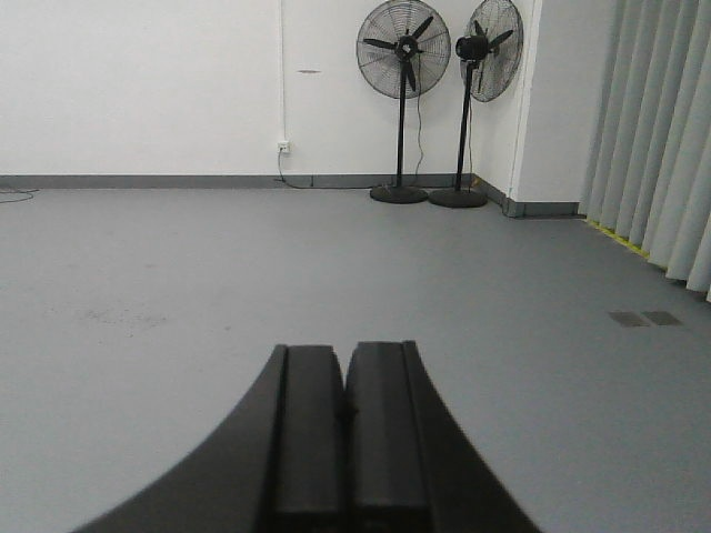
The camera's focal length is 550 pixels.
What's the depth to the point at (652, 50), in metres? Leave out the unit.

2.56

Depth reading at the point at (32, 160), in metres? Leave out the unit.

3.64

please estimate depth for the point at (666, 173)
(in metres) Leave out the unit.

2.42

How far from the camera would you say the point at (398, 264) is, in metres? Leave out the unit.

2.54

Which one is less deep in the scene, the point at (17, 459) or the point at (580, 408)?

point at (17, 459)

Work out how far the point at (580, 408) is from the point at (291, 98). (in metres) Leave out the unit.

2.67

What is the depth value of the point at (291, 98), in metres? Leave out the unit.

3.58

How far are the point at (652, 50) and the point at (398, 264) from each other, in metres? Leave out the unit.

1.56

